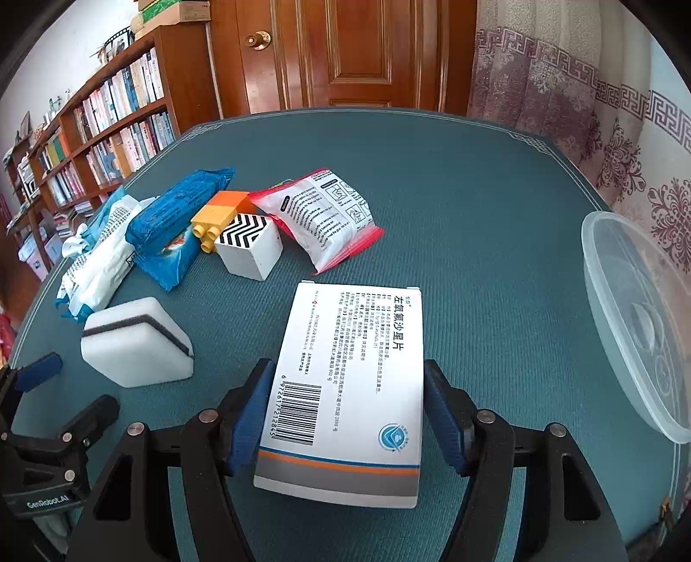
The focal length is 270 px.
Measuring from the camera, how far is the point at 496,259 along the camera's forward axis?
167 millimetres

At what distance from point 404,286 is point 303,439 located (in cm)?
10.3

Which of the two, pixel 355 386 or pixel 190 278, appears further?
pixel 190 278

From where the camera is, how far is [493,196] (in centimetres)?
21.7

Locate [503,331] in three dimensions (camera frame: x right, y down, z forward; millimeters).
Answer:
(91, 23, 134)

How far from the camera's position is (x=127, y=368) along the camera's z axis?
10.2cm

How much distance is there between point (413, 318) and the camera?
12.0cm

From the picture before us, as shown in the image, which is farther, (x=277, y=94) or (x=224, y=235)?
(x=277, y=94)

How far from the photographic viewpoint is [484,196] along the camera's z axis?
21.6cm

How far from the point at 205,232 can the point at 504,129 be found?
0.500 metres

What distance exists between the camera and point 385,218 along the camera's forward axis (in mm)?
197

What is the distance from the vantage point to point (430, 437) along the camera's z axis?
104 mm

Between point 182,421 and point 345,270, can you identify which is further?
point 345,270

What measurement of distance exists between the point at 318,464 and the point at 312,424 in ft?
0.054

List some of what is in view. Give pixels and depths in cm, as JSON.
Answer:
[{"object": "medicine box", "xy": [350, 389], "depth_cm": 10.0}, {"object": "table", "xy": [497, 242], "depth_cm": 17.8}]

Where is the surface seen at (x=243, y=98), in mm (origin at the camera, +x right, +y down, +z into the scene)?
(-358, -673, 689)

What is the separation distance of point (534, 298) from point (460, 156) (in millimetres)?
208

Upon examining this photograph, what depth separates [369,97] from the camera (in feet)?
2.165
